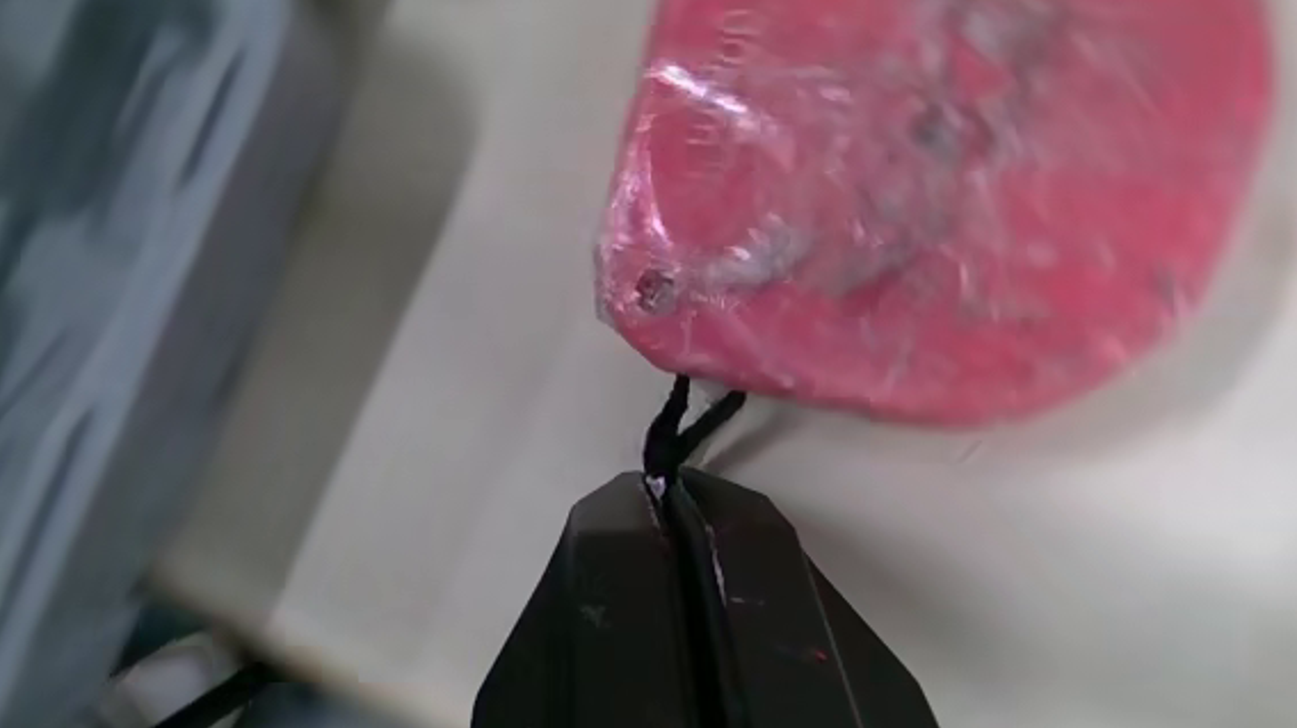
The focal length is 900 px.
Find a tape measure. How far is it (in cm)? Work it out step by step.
Pixel: (946, 156)
Endpoints: (639, 72), (1240, 192)
Size in pixels = sqrt((1240 - 639)^2 + (192 - 72)^2) = 613 px
Actual size: about 5.4 cm
Depth = focal length * actual size / size in pixels = 900 * 5.4 / 613 = 7.9 cm
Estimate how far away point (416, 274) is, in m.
0.108
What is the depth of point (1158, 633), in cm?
9.0
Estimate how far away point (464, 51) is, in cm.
10.8
